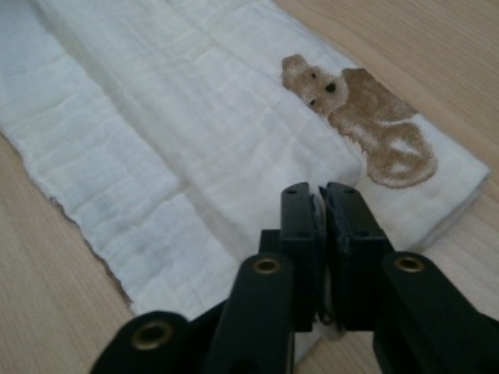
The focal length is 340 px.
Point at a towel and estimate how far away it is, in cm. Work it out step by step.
Pixel: (148, 114)
Opposite edges: (24, 159), (476, 159)
Size in pixels = 476 - 24 = 452 px
Real size ≈ 18.6 cm
Distance = focal length * real size / size in pixels = 340 * 18.6 / 452 = 14.0 cm
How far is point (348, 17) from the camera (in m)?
0.183
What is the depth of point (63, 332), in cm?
11.5
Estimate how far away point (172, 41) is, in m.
0.164
